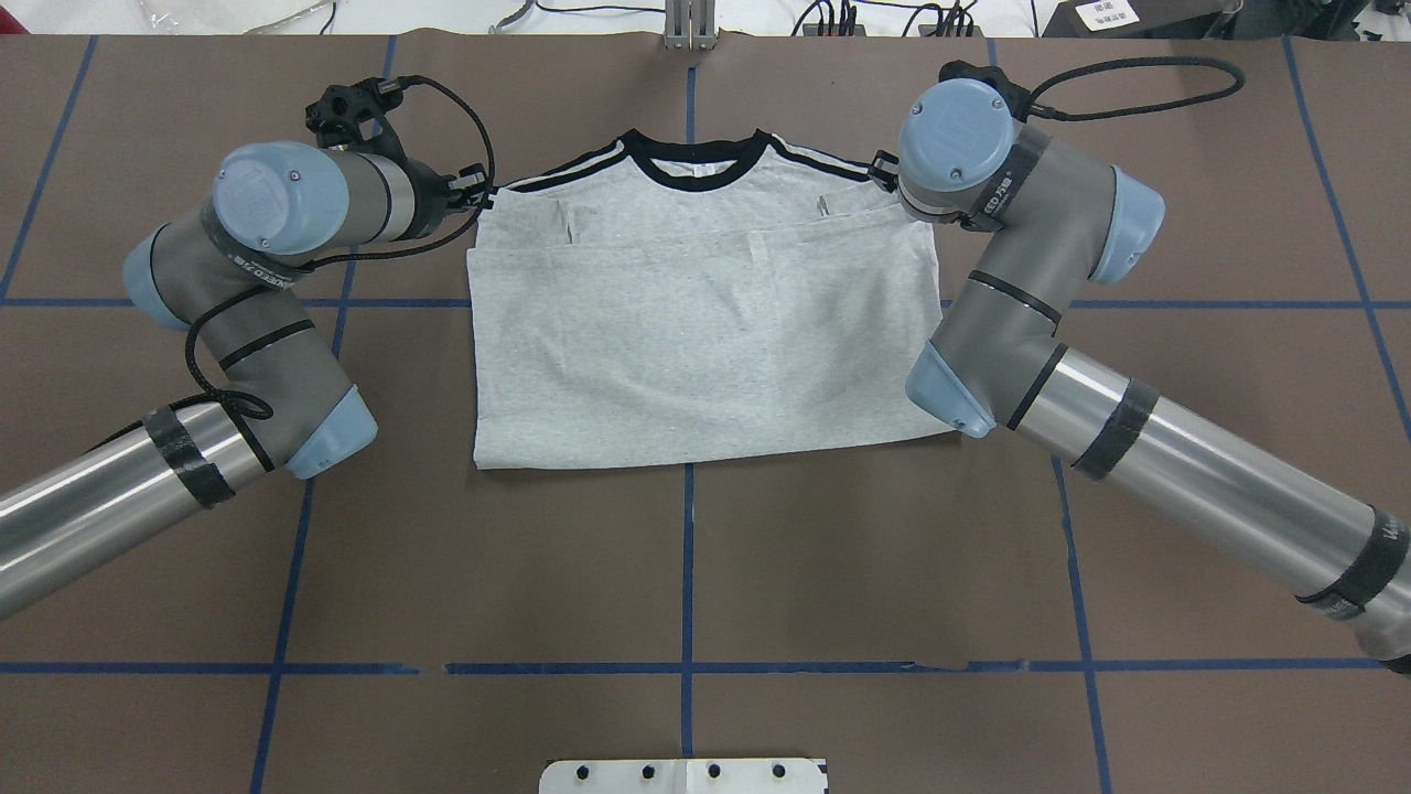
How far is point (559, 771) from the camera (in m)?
0.711
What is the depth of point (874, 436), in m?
0.830
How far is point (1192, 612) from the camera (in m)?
0.788
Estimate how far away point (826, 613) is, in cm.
78.1
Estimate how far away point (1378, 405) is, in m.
0.863
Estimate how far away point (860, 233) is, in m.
0.925
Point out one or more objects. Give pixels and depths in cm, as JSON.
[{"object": "aluminium frame post", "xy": [688, 24], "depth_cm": 99.2}]
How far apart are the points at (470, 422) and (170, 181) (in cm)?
50.4
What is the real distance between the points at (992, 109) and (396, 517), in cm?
67.2
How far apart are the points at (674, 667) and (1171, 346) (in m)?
0.667
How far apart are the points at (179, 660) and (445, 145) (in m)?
0.643
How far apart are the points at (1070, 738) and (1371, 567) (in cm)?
34.5
